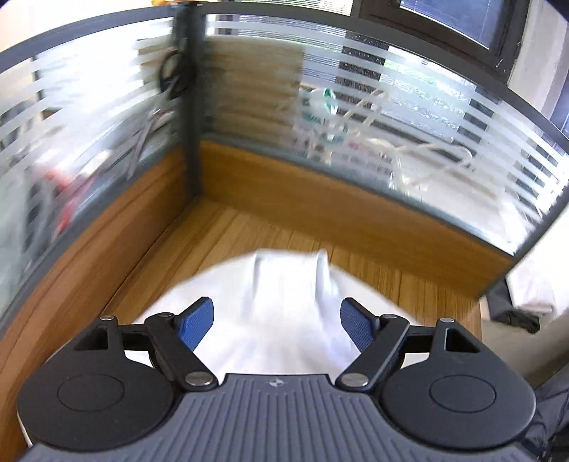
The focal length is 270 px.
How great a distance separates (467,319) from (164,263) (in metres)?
0.560

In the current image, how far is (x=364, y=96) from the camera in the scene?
296 mm

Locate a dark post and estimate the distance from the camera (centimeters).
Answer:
(194, 107), 35.3 centimeters

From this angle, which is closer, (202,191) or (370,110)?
(370,110)

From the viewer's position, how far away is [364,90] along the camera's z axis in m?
0.290

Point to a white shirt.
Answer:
[277,284]

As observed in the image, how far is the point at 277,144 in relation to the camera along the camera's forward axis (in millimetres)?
384

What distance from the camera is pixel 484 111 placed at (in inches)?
9.58

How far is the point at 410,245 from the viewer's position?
0.397 m

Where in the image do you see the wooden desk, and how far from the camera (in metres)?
[231,227], 0.481 metres

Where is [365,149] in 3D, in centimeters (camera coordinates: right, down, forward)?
(12.0, -12.5, 34.9)

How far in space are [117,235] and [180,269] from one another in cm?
13.3

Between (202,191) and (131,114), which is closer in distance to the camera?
(131,114)

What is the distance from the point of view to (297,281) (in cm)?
35.4

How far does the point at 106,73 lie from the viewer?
19.5 cm

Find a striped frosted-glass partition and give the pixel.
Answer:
(391, 107)

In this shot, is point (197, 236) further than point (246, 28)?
Yes

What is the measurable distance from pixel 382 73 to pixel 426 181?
0.171 metres

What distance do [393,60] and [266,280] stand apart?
335mm

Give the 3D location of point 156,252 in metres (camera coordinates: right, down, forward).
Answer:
(-0.216, 0.027, 0.426)

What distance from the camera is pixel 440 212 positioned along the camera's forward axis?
0.357m
